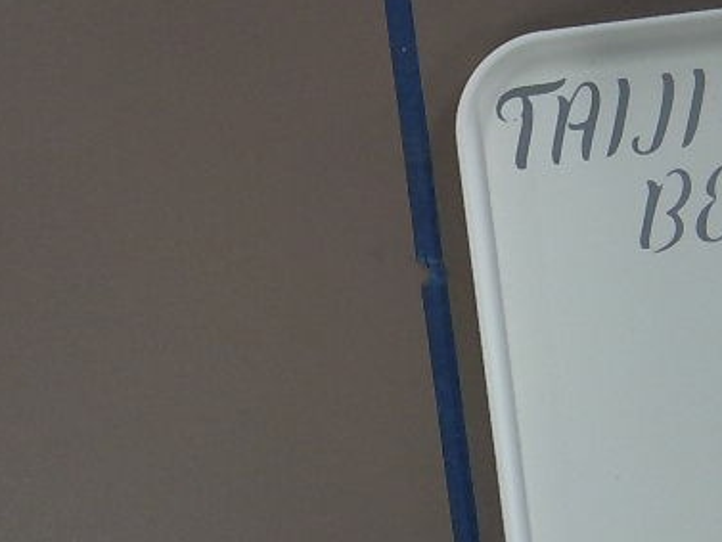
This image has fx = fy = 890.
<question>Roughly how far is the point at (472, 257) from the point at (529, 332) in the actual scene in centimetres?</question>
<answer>approx. 3.6 cm</answer>
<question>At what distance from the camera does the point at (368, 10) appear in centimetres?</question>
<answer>approx. 33.0 cm</answer>
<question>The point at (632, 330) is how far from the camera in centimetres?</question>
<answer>approx. 34.0 cm</answer>
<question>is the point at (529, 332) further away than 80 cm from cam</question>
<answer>no</answer>
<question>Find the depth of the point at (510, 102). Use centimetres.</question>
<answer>approx. 33.2 cm</answer>
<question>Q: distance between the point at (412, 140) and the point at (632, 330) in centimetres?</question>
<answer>approx. 11.1 cm</answer>
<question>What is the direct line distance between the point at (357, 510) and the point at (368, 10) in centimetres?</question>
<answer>approx. 19.2 cm</answer>
